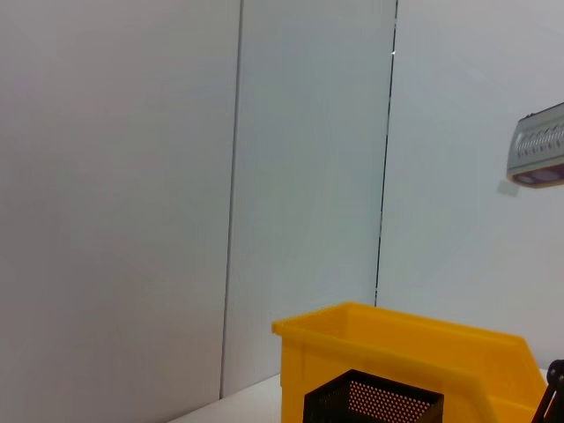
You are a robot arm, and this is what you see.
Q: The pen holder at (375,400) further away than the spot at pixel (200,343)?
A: no
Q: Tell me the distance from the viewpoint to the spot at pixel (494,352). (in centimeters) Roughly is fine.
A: 50 cm
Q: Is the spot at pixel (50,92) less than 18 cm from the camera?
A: no
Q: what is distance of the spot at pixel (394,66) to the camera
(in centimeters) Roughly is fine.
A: 94 cm
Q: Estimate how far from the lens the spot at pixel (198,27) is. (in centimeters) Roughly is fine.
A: 56 cm
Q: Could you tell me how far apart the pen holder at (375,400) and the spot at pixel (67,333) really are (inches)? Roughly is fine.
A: 10 in
